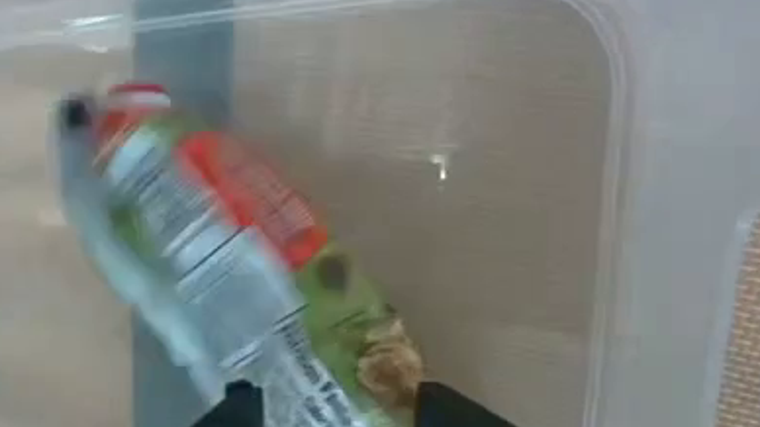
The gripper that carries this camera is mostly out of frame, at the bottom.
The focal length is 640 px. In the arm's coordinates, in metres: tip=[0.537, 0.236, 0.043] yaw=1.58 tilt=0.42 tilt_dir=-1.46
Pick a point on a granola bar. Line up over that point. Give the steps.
Granola bar: pixel (247, 332)
Where the gripper would land: (380, 374)
Error right in the picture ≈ -0.027 m
Error up in the picture ≈ 0.006 m
Picture right, in the arm's axes = (cos(yaw), sin(yaw)) = (cos(1.58), sin(1.58)) = (-0.009, 1.000)
Picture up, in the arm's axes = (-sin(yaw), cos(yaw)) = (-1.000, -0.009)
Move = error right × picture right + error up × picture up = -0.027 × (-0.009, 1.000) + 0.006 × (-1.000, -0.009) = (-0.006, -0.027) m
New position = tip + move = (0.537, 0.236) + (-0.006, -0.027) = (0.531, 0.209) m
Length of the move = √((-0.006)² + (-0.027)²) = 0.028 m
Lined up before moving (within 0.02 m)? 0.028 ≥ 0.02, so no
